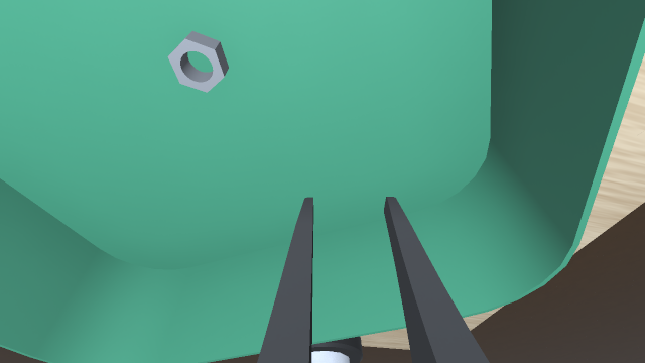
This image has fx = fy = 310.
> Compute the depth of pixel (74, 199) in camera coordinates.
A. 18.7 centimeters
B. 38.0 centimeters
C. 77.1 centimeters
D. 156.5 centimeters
A
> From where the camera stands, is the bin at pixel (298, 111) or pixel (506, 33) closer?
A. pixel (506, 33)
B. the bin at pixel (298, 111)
A
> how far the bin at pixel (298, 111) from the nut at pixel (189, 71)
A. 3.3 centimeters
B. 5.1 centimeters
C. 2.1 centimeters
B
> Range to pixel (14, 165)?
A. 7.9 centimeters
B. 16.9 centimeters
B
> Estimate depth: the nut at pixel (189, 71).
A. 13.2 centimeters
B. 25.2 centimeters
A
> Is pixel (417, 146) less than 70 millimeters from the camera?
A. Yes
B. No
B
